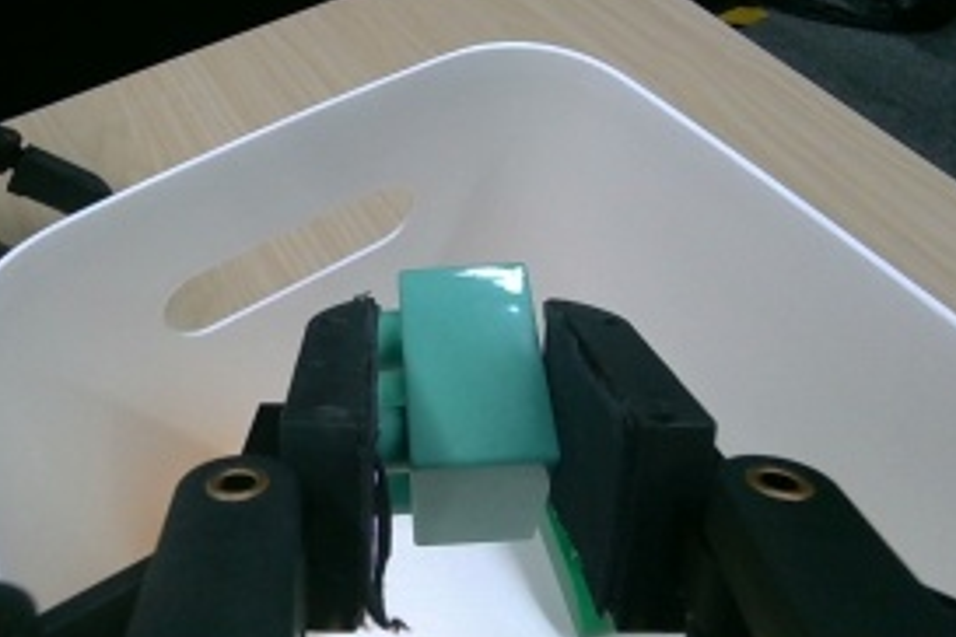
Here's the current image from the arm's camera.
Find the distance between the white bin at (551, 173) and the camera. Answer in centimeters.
Around 23 cm.
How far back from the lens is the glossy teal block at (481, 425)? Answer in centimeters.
The camera is 9 cm from the glossy teal block at (481, 425).
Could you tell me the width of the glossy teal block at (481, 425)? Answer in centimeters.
About 2 cm across.
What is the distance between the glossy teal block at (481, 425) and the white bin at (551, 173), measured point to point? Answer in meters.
About 0.16 m, straight-line.
